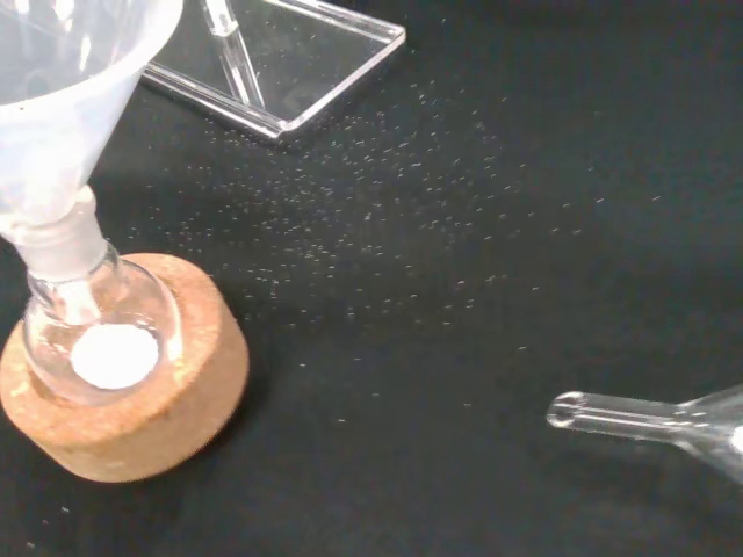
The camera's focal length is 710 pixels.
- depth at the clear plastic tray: 15 inches
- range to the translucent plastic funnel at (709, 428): 8 inches
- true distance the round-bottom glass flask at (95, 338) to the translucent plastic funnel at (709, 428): 7 inches
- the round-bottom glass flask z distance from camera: 9 inches
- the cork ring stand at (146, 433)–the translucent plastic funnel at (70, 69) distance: 4 inches
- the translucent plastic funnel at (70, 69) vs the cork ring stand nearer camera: the translucent plastic funnel
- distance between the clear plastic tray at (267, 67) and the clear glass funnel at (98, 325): 8 inches
